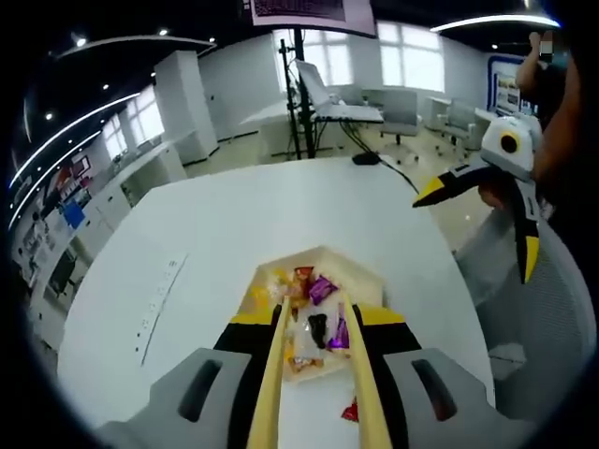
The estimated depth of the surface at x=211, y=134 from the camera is 363.8 centimetres.
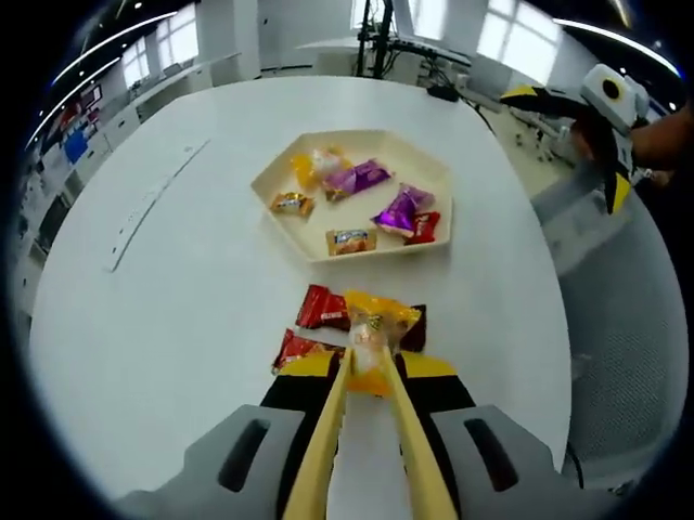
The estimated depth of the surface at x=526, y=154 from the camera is 206.1 centimetres.
